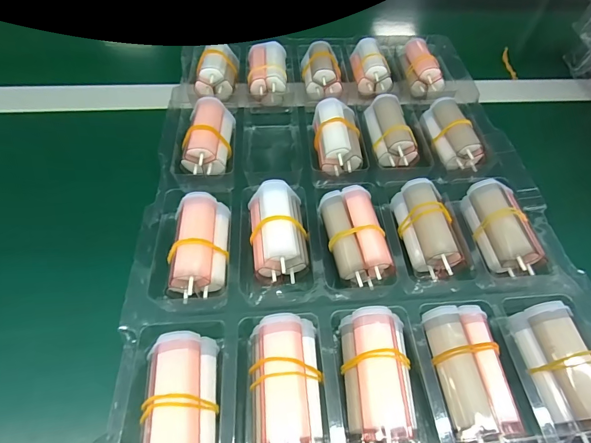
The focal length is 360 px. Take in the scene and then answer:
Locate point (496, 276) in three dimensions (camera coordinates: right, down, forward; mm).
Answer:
(140, 38, 242)

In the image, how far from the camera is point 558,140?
1.279 feet

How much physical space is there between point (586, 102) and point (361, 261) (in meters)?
0.335

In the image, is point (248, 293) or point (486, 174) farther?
point (486, 174)

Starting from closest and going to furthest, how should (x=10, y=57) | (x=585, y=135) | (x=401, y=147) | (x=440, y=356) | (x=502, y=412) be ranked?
(x=502, y=412), (x=440, y=356), (x=401, y=147), (x=585, y=135), (x=10, y=57)

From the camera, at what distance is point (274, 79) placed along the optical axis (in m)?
0.328

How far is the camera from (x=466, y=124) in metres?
0.288

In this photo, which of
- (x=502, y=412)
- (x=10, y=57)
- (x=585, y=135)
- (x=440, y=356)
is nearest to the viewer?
(x=502, y=412)

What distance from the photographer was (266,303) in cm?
23.7

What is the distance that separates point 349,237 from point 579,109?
12.95 inches

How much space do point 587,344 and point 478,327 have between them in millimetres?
68

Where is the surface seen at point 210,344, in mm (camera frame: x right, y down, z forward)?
(-47, 68, 203)

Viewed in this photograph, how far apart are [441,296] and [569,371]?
0.080 meters

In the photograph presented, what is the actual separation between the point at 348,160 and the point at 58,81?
169.4 centimetres

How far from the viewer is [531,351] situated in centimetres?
19.7

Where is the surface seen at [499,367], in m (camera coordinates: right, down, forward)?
(0.108, 0.077, 0.183)

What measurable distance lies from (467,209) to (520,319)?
0.087 m

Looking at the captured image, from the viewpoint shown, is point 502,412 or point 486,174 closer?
point 502,412

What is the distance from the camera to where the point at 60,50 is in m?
1.467

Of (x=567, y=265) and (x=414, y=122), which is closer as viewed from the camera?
(x=567, y=265)

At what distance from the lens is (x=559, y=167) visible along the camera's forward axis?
1.278 ft

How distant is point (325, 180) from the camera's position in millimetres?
294

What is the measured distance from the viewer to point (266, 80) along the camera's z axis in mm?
327
